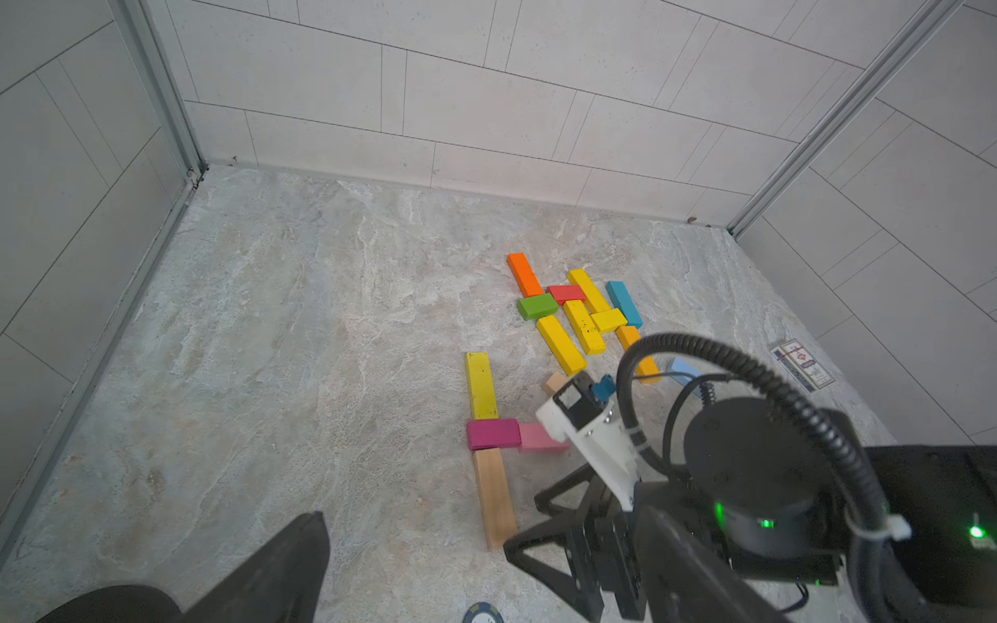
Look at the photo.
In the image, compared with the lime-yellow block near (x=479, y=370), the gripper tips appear lower.
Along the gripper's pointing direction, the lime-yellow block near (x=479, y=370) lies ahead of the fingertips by 299 mm.
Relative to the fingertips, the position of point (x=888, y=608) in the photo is lower.
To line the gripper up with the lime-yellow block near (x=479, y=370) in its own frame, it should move 7 mm to the left and 153 mm down.
